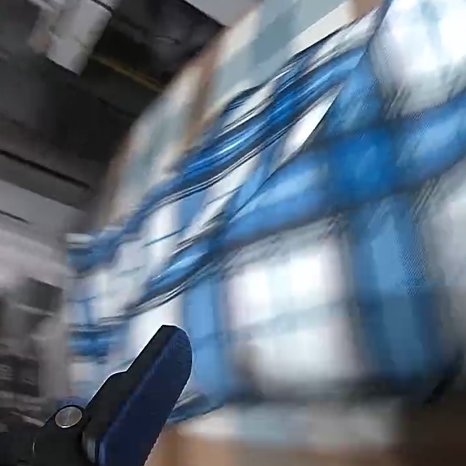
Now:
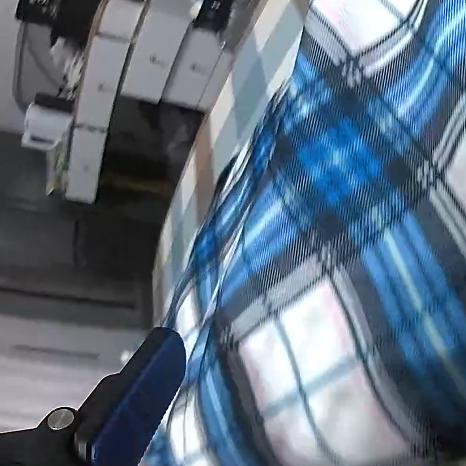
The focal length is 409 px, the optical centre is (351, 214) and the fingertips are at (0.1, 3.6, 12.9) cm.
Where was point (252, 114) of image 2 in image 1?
[270, 57]
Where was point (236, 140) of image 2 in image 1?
[245, 73]
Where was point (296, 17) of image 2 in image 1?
out of view
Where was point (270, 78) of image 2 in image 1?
[299, 31]
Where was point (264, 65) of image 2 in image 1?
[298, 16]
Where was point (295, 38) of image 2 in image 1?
[336, 8]
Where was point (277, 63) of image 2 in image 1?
[310, 21]
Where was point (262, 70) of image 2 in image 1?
[294, 20]
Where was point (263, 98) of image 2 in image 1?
[286, 47]
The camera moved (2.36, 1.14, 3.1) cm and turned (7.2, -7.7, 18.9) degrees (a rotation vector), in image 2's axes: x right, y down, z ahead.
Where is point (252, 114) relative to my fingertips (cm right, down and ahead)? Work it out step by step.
In image 1: (270, 57)
Lens distortion: too large to triangulate
Estimated depth ≈ 32.6 cm
Right of the camera ≈ -8.2 cm
Down from the camera ≈ -8.3 cm
Offset = (right, down, depth) - fingertips = (-8.2, -8.3, 32.6) - (0.1, 3.6, 12.9) = (-8.3, -11.9, 19.7) cm
Would closing now pinch that exact spot? no
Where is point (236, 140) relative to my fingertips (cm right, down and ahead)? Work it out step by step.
In image 1: (245, 73)
Lens distortion: too large to triangulate
Estimated depth ≈ 34.9 cm
Right of the camera ≈ -10.3 cm
Down from the camera ≈ -6.6 cm
Offset = (right, down, depth) - fingertips = (-10.3, -6.6, 34.9) - (0.1, 3.6, 12.9) = (-10.4, -10.2, 22.0) cm
Would closing now pinch that exact spot? no
